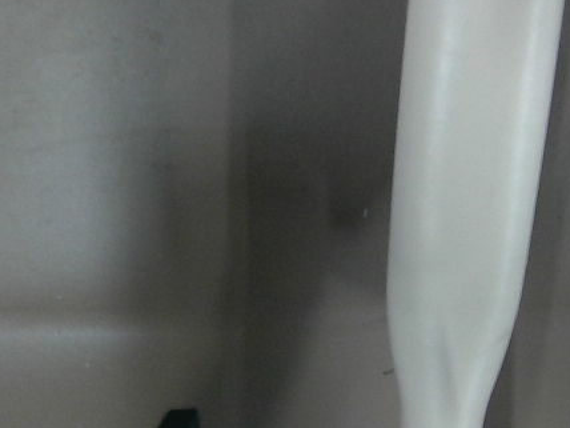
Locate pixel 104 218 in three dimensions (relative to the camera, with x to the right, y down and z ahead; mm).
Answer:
(-66, 1, 236)

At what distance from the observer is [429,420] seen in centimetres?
18.9

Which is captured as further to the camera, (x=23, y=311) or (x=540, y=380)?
(x=23, y=311)

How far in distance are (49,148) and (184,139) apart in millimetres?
49

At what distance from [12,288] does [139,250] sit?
5.3cm

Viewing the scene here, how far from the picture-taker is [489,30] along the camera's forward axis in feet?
0.493

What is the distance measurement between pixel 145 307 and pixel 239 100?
87 mm

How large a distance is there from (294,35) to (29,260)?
0.430ft

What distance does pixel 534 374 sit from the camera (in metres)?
0.229

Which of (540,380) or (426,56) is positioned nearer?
(426,56)

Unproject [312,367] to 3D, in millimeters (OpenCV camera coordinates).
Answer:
(11, 59, 241)

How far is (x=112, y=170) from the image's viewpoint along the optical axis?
0.231 m

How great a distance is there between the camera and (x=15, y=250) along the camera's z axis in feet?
0.799

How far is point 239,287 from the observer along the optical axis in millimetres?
236

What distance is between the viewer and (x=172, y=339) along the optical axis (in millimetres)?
245

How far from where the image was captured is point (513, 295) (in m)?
0.171

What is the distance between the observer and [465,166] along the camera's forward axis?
15.9 cm

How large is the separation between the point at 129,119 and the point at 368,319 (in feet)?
0.373

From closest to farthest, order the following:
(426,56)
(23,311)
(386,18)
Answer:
(426,56) → (386,18) → (23,311)

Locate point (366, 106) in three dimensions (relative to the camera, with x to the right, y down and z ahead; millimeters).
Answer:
(29, -38, 213)

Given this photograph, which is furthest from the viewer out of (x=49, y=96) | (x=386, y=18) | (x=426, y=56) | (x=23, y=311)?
(x=23, y=311)

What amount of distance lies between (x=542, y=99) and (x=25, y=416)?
230mm

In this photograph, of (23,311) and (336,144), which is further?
(23,311)
